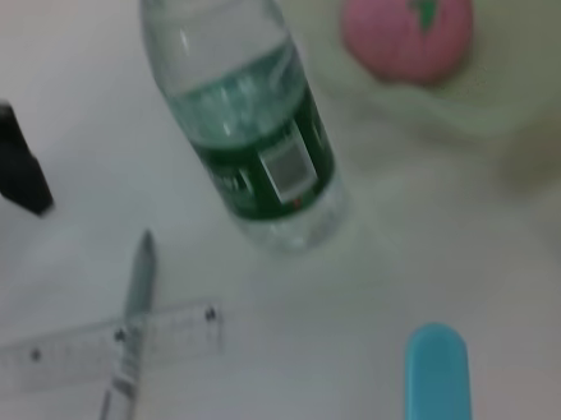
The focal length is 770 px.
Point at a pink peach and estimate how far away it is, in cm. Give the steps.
Pixel: (407, 13)
Endpoints: (343, 8), (472, 22)
Size in the image = √((472 − 343)² + (22 − 8)²) = 130 px
Real size ≈ 6.5 cm
Distance = focal length × real size ÷ size in the image = 770 × 6.5 ÷ 130 = 38.5 cm
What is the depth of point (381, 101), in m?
0.362
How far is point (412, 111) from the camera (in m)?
0.358
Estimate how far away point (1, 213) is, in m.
0.478
